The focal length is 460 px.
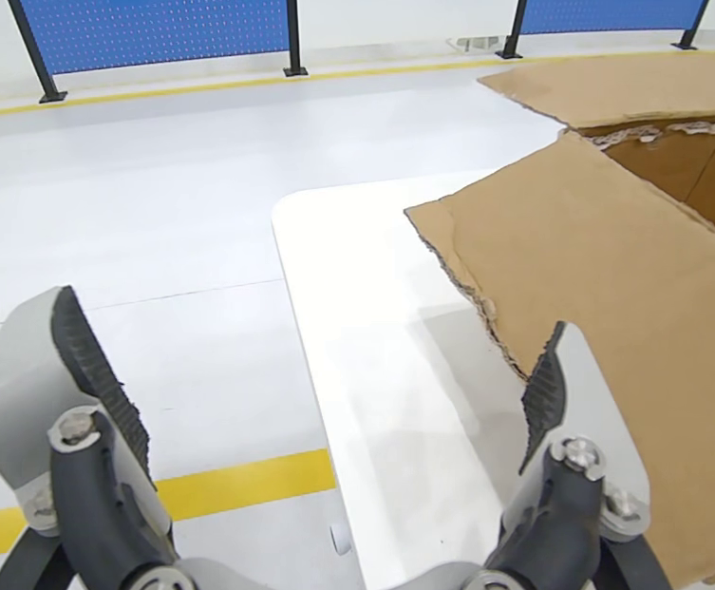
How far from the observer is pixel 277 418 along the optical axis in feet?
3.563

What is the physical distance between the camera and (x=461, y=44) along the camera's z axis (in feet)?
9.941

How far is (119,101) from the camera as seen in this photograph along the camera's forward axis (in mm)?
2415

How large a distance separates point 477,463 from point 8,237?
1843mm

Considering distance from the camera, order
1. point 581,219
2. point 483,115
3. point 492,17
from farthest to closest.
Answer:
point 492,17
point 483,115
point 581,219

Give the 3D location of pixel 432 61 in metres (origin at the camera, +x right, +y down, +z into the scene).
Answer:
(0.485, -1.511, 2.987)

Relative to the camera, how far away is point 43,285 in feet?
4.462

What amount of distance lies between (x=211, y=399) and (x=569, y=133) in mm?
1024

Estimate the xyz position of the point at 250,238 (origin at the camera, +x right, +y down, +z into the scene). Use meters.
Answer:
(-0.377, -0.197, 1.585)

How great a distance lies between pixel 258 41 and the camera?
261.3 cm

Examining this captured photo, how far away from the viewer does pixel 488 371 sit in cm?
35.8

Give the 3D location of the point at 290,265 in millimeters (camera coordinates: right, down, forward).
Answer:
(-64, -28, 431)

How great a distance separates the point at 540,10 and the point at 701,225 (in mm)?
3358

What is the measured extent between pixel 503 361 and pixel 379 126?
2.092 metres

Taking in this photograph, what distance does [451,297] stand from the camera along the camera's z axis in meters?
0.413

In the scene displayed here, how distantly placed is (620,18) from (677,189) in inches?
139.95

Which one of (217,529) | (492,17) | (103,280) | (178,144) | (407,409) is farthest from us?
(492,17)

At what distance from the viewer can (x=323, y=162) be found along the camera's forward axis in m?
1.987

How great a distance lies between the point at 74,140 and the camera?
2065 mm

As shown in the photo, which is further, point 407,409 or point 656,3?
point 656,3

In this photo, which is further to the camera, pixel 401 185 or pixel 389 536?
pixel 401 185

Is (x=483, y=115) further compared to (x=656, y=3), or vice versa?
(x=656, y=3)

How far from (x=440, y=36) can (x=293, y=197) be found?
9.405ft
